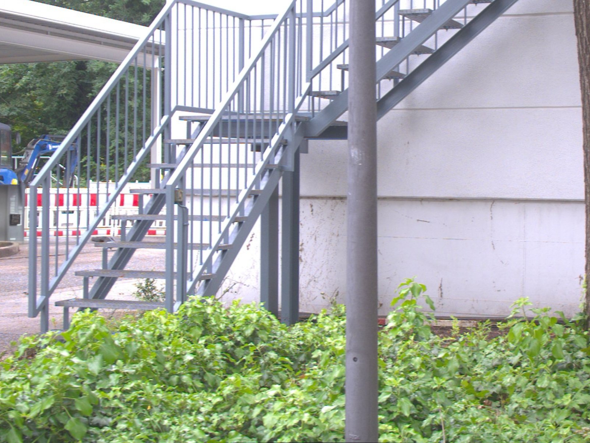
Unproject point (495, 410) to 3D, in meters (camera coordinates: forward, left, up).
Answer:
(5.60, -0.89, -0.83)

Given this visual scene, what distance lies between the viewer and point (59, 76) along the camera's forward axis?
129ft

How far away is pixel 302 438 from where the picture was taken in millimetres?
4730

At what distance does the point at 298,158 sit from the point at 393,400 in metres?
4.77

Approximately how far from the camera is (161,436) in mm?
4777

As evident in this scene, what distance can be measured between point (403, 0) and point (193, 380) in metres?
4.45

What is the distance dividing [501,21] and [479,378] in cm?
466

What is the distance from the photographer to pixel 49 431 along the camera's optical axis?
4.67 meters

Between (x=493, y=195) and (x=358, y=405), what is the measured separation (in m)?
5.78

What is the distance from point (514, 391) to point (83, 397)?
1.97 metres

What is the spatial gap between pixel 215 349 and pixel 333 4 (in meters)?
4.71

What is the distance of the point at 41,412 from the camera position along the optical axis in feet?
16.4

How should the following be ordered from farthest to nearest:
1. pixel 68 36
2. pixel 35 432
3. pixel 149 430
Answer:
pixel 68 36, pixel 149 430, pixel 35 432

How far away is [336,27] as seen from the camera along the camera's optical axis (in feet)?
36.0

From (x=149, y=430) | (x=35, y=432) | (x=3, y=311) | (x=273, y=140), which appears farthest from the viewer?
(x=3, y=311)

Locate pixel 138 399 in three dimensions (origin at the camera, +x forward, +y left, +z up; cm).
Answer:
(558, 69, -78)

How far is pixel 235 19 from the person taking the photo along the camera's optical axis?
1132cm

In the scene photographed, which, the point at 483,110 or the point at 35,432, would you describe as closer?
the point at 35,432

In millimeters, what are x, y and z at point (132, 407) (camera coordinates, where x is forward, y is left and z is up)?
(5305, 679, -773)

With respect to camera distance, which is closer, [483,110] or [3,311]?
[483,110]

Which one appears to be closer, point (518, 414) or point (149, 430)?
point (149, 430)

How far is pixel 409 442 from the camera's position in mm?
4475

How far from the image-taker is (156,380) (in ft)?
18.9
